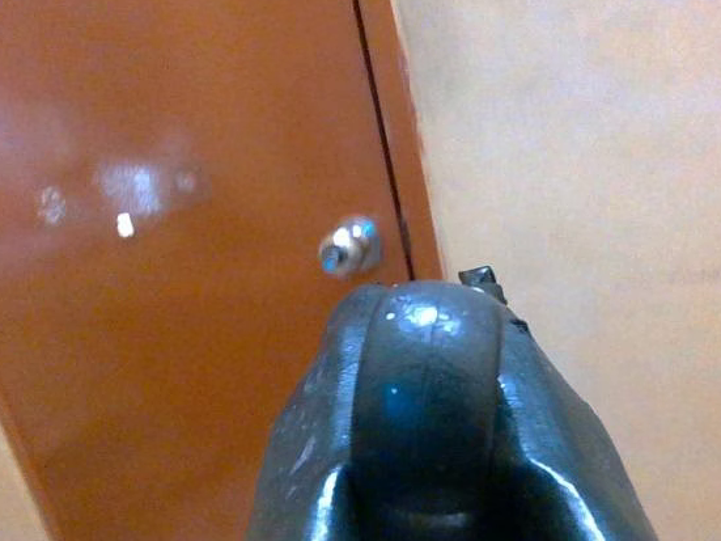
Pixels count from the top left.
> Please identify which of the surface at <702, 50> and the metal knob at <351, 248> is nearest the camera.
surface at <702, 50>
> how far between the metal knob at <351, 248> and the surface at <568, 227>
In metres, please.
0.209
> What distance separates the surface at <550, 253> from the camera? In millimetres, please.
483
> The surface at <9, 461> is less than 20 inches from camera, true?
No
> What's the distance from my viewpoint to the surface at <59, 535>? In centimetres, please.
95.5
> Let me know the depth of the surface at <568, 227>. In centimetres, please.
47.1
